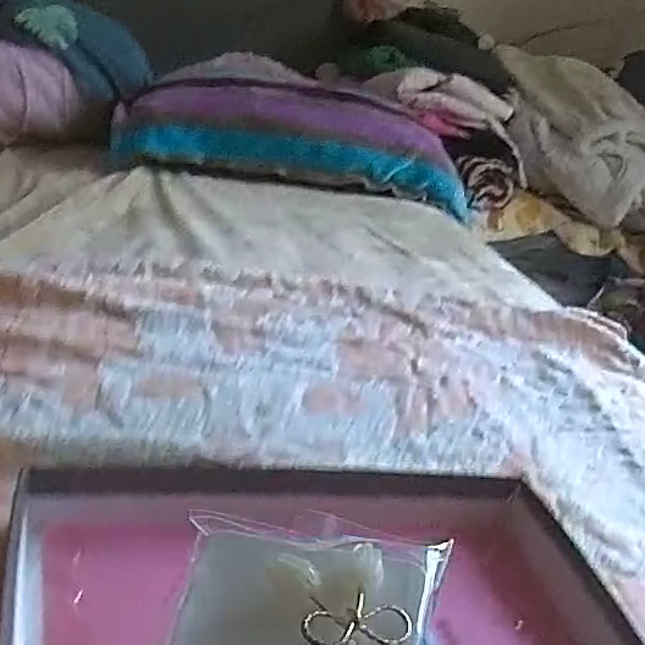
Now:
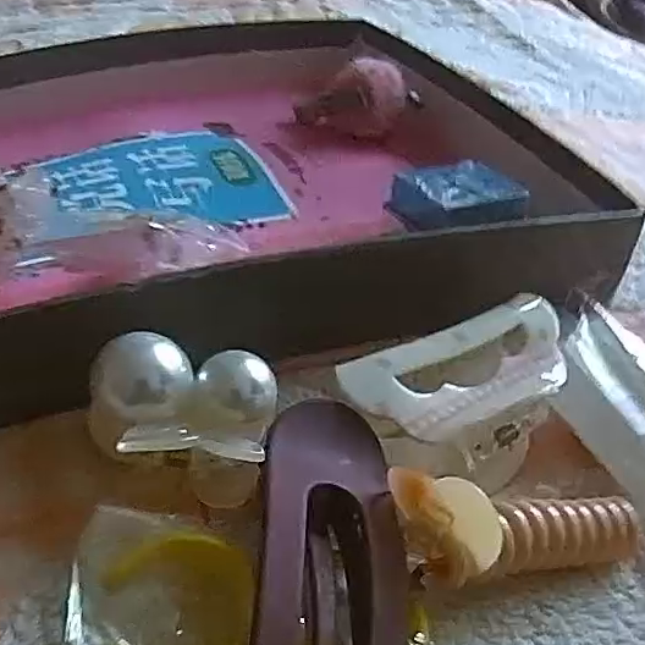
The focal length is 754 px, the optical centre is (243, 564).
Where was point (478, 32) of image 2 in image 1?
[595, 442]
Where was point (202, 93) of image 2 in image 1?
[383, 531]
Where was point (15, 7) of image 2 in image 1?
[194, 324]
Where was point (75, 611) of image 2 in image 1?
out of view
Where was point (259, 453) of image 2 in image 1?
out of view
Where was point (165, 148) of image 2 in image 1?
hidden
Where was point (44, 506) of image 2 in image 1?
out of view
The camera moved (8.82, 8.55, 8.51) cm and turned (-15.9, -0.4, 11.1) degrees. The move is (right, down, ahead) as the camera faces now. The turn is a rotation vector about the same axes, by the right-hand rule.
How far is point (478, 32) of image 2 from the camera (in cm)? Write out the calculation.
Match in image 1: (595, 442)
Lens distortion: too large to triangulate
Depth ≈ 43.9 cm
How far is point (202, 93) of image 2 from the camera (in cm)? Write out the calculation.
Match in image 1: (383, 531)
Lens distortion: too large to triangulate
Depth ≈ 32.5 cm
